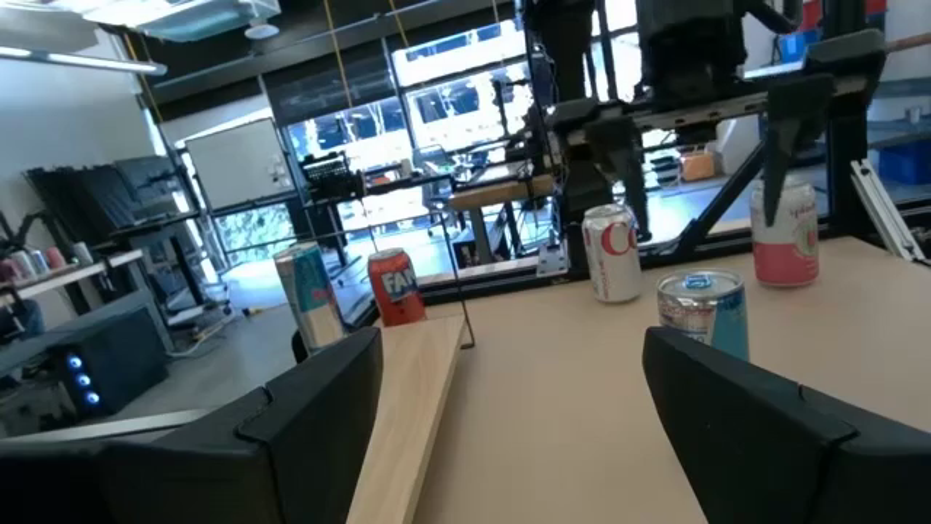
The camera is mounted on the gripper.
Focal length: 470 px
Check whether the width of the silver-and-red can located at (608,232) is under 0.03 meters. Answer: nope
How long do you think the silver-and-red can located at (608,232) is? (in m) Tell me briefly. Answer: It measures roughly 0.125 meters.
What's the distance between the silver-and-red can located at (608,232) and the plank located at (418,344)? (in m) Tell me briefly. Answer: Around 0.272 meters, point to point.
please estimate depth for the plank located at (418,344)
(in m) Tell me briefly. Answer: I'd estimate 0.543 meters.
